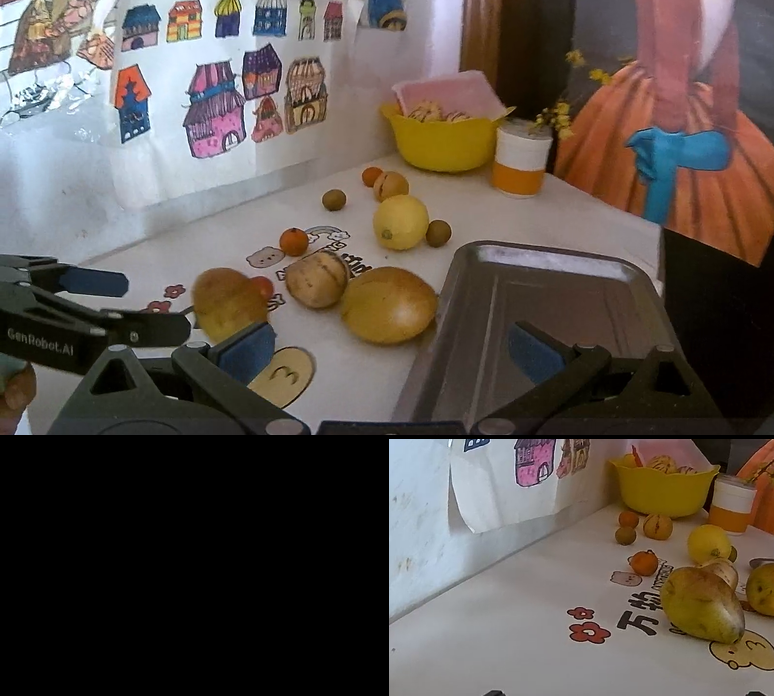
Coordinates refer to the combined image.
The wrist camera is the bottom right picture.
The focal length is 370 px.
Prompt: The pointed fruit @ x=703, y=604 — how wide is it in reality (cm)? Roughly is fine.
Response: Roughly 7 cm.

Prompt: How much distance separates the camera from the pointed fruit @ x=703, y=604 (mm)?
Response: Estimated at 259 mm.

